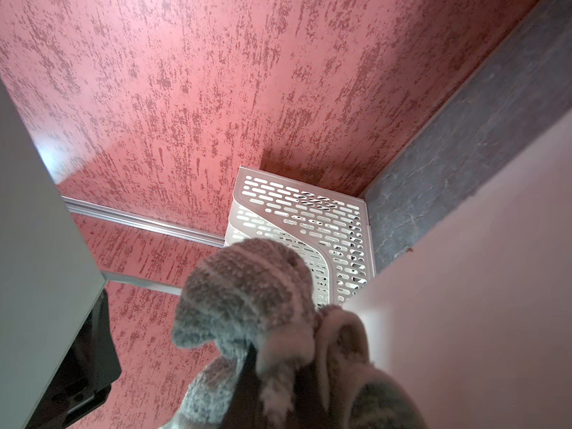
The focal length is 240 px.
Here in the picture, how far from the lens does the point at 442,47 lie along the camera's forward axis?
0.334m

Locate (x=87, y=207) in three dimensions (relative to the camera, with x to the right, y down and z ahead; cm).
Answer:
(-68.3, -2.4, 78.5)

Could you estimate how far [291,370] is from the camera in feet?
0.222

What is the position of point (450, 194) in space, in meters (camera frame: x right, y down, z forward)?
(0.209, -0.024, 0.320)

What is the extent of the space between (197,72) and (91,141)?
349mm

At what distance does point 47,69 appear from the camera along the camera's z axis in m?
0.398

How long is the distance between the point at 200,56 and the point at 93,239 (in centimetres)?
72.3

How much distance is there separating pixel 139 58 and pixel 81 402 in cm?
42.4

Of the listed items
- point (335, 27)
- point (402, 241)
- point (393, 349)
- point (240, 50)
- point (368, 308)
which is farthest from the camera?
point (402, 241)

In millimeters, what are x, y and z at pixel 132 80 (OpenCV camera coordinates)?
(-270, -219, 402)

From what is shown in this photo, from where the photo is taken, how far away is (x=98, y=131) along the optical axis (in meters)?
0.506

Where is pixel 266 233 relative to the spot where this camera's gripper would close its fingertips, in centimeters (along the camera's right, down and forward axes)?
(-3.8, -1.3, 40.2)

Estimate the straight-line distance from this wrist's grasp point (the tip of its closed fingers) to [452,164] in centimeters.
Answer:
34.1

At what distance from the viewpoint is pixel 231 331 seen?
0.271 feet

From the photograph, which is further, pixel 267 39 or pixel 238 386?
pixel 267 39

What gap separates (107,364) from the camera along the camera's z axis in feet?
0.611

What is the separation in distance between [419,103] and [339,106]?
0.415ft

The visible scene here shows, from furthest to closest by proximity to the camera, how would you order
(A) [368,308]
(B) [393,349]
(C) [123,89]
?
(C) [123,89] > (A) [368,308] > (B) [393,349]

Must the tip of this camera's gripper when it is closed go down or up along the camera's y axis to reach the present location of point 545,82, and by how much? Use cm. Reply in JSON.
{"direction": "up", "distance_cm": 16.6}

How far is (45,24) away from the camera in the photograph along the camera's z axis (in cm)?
33.8

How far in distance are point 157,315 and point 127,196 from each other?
35.9 centimetres

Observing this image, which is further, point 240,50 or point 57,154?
point 57,154

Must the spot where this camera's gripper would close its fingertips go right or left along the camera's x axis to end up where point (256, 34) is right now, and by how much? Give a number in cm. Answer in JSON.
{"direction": "left", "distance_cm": 3.7}

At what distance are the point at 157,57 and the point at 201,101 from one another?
0.293 ft

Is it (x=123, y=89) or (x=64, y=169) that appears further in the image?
(x=64, y=169)

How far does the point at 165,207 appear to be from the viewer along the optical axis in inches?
29.88

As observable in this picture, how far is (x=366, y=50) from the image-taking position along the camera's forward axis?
0.344 meters
